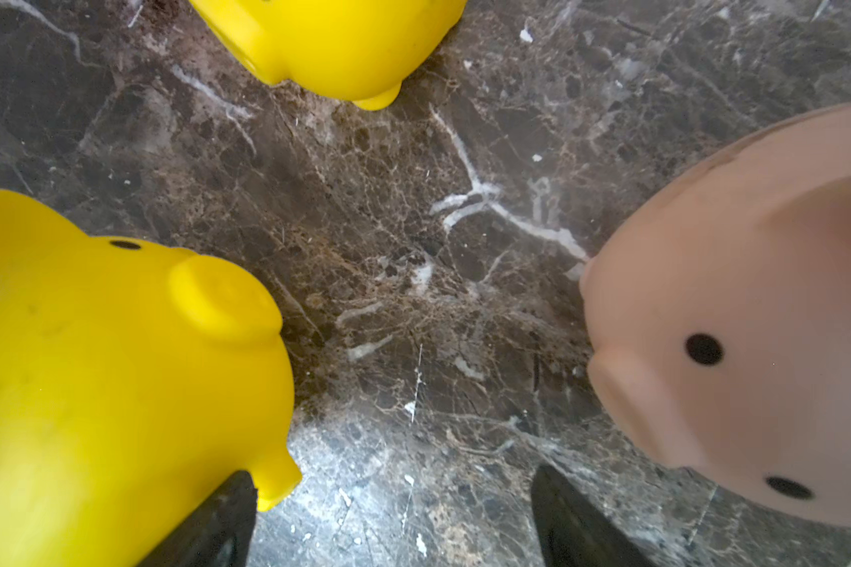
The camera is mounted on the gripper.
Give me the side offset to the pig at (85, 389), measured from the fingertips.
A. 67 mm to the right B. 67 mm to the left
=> B
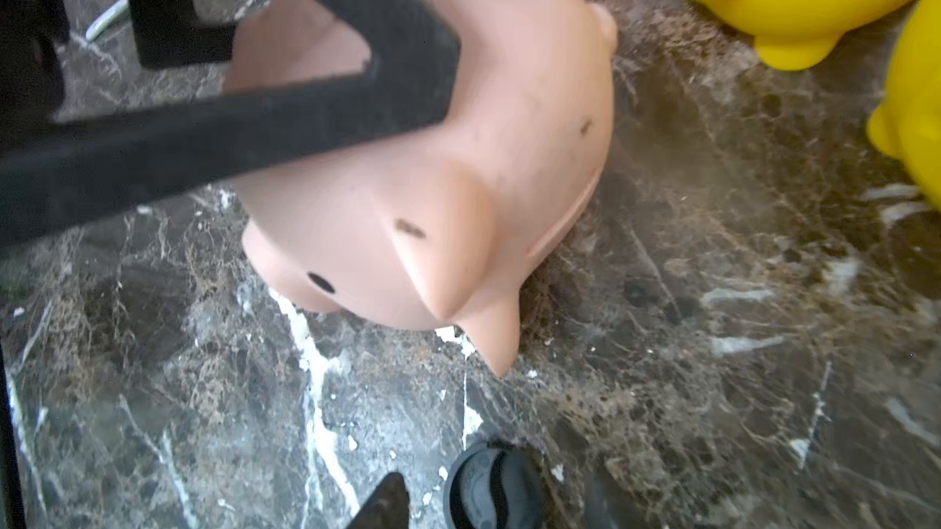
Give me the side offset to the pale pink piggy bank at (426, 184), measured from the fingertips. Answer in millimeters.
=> 14 mm to the left
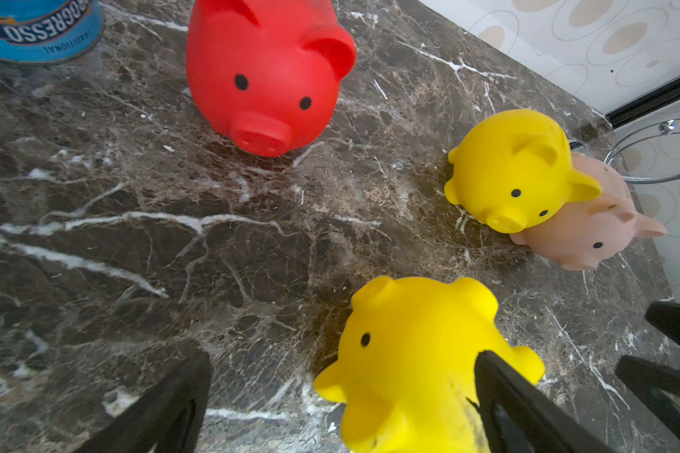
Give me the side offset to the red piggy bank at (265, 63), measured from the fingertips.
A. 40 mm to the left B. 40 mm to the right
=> A
